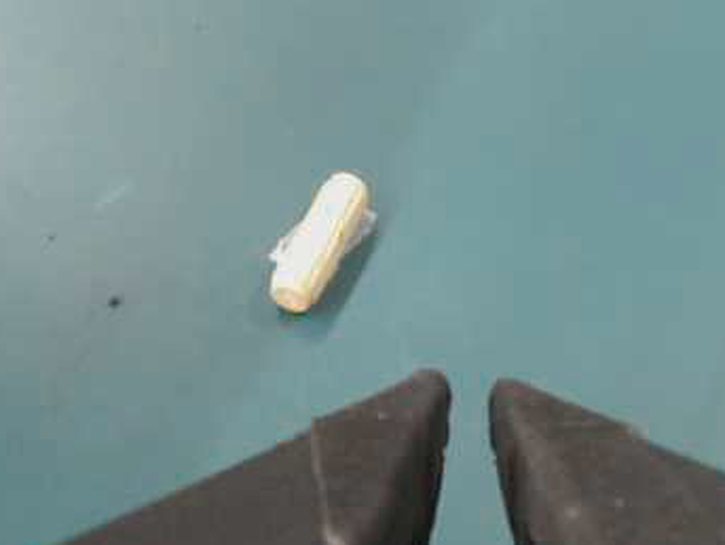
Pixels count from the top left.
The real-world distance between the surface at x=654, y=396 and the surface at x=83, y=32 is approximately 112 millimeters.
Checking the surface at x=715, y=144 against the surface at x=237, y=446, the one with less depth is the surface at x=237, y=446.
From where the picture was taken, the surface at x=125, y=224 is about 217 millimeters away.
